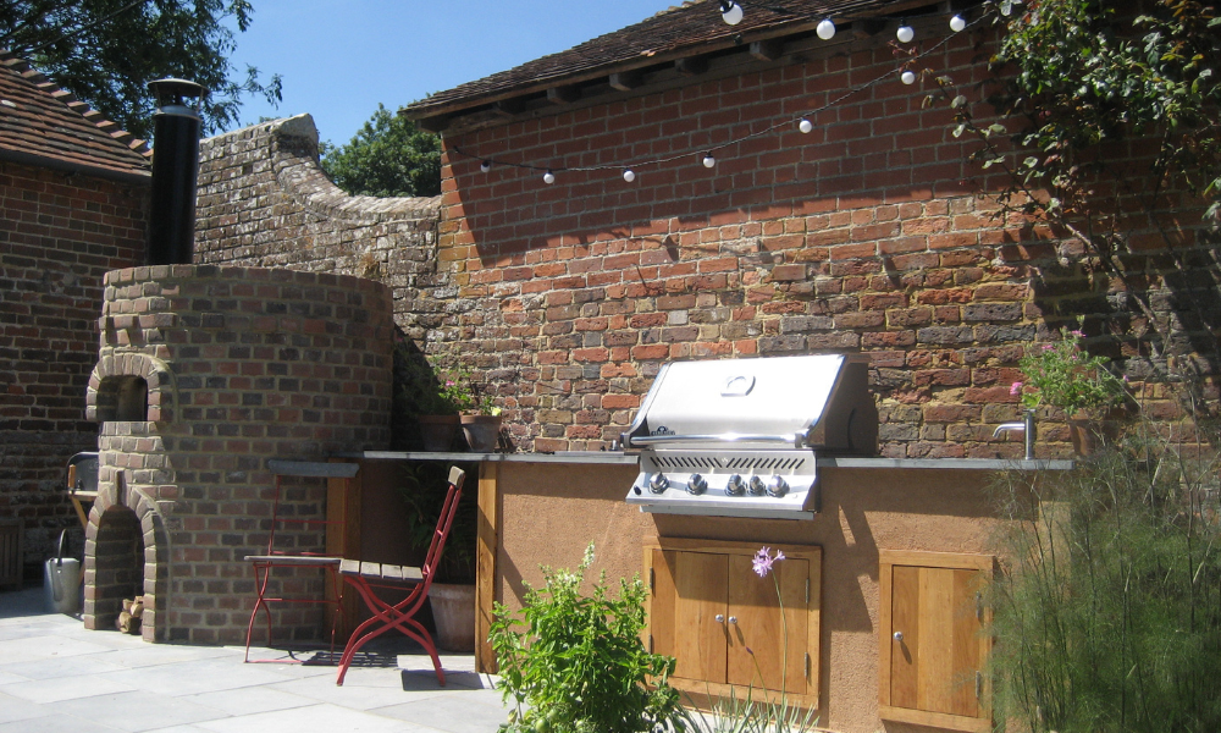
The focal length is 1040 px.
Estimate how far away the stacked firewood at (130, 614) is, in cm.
742.6
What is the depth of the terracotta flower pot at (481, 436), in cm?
761.3
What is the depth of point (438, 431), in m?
7.863
